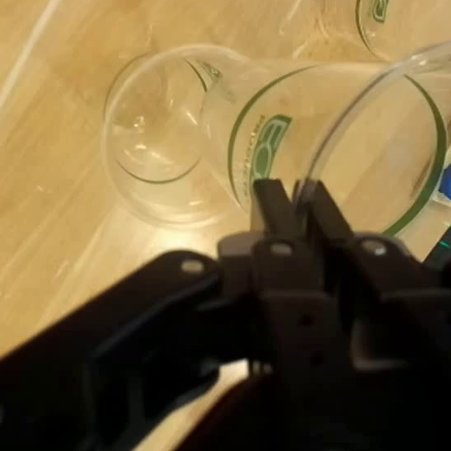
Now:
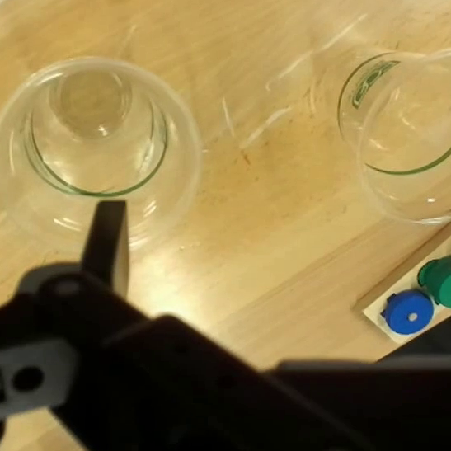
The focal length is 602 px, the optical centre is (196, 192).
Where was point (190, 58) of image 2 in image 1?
[209, 33]
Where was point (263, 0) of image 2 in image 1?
out of view
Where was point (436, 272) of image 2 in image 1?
out of view
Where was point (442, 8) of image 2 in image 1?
out of view
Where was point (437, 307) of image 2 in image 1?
out of view
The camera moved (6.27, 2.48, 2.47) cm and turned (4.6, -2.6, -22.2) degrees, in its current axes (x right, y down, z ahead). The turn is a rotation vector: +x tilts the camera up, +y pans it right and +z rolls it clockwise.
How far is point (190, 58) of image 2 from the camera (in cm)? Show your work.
In image 1: (209, 33)
Lens distortion: small
With the camera's turn undone = (209, 33) rotated by (-4.6, 2.6, 22.2) degrees = (285, 104)
Parallax in x = 285 - 190 = 95 px
Pixels from centre = 285 - 196 = 89 px
Depth = (focal length * move right - pixels from centre * move ahead) / parallax = (602 * 6.27 - 89 * 2.47) / 95 = (3774.54 - 219.83) / 95 = 3554.71 / 95 = 37.4 cm
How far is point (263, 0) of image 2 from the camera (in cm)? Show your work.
In image 1: out of view, so can't triangulate
Estimated depth ≈ 36.9 cm
